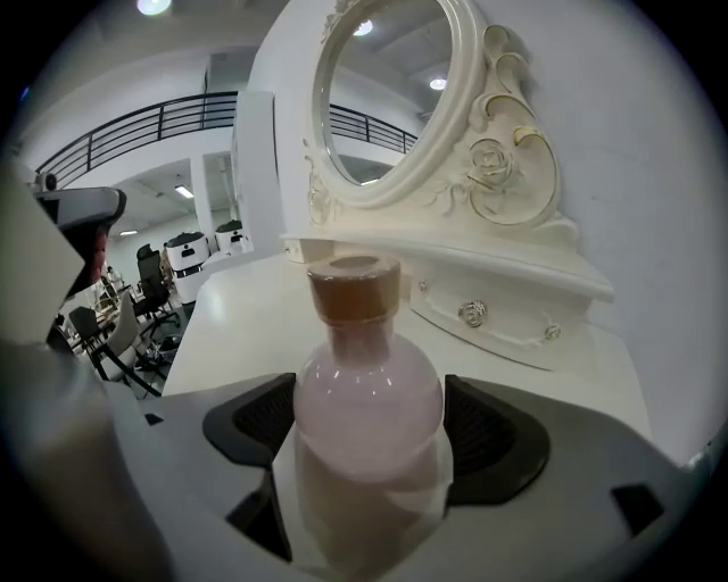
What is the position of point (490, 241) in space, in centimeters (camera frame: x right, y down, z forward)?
(16.9, -7.0, 19.6)

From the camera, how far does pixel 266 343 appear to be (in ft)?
0.61

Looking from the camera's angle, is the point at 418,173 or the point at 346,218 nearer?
the point at 418,173

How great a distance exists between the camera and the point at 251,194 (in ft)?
2.86

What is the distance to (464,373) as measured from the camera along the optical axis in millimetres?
128

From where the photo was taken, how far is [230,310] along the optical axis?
0.882ft

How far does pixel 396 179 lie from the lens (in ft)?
0.89

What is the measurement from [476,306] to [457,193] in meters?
0.17

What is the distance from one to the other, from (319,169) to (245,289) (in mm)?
399

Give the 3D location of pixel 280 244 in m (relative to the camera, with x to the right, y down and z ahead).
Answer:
(-0.581, -0.334, 1.084)

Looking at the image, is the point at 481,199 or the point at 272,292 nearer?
the point at 481,199

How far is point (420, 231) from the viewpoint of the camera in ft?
0.93

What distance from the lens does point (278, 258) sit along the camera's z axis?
0.62 metres

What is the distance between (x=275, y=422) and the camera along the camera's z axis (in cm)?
6.1

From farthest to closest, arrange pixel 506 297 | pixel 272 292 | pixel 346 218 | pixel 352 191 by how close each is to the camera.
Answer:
pixel 346 218, pixel 352 191, pixel 272 292, pixel 506 297

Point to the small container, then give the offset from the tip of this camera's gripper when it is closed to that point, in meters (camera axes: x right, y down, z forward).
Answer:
(361, 375), offset (0.006, -0.025, -0.050)

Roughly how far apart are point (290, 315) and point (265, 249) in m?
1.02

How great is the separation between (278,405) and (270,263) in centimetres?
61.6
